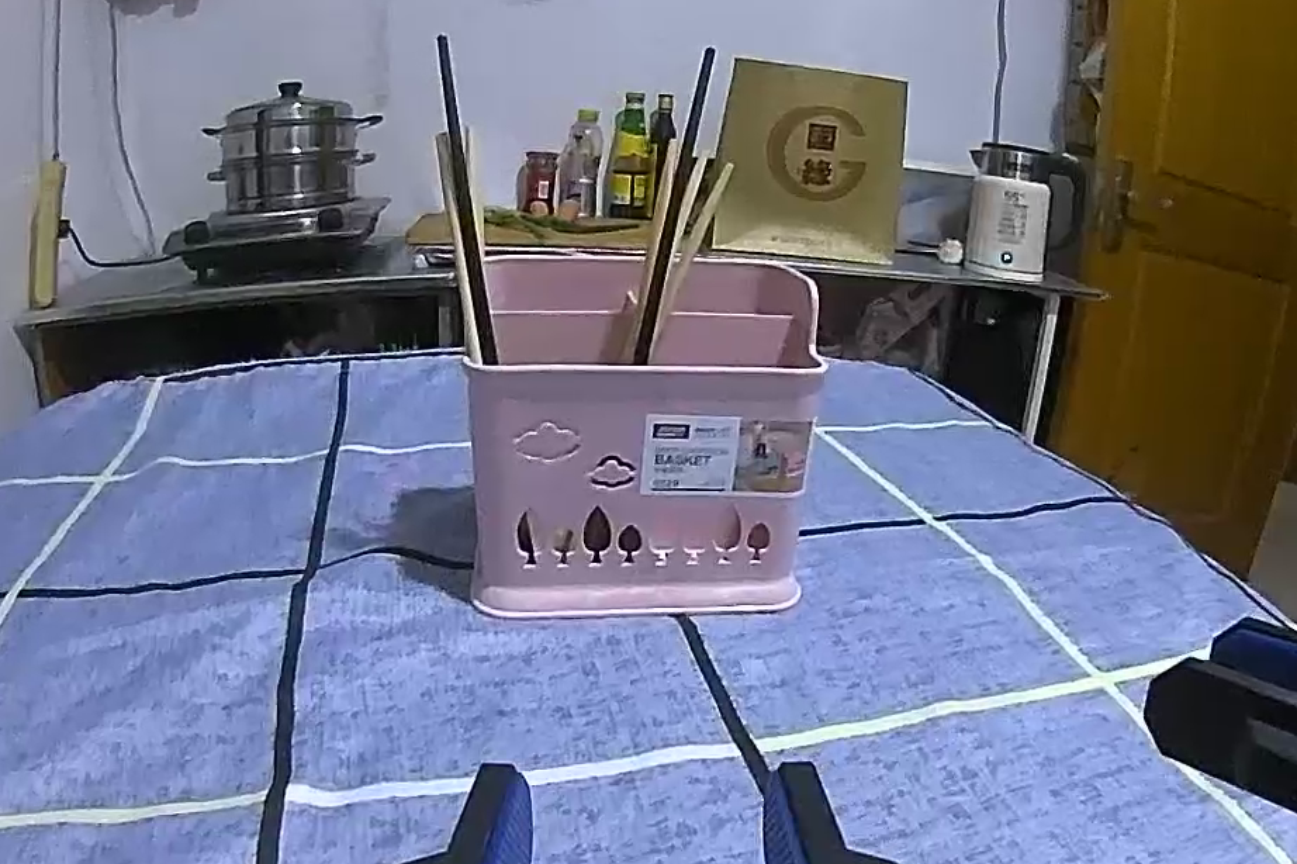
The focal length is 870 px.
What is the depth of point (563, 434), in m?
0.336
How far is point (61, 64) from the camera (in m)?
1.011
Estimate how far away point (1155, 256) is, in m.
1.427
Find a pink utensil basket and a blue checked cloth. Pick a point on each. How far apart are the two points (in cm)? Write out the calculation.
Pink utensil basket: pixel (581, 452), depth ~ 34.1 cm
Blue checked cloth: pixel (199, 591), depth ~ 36.1 cm
Difference across the image ~ 19.0 cm
Depth difference = 36.1 - 34.1 = 2.0 cm
Straight-line distance = sqrt(difference across the image**2 + depth difference**2) = sqrt(19.0**2 + 2.0**2) = 19.1 cm
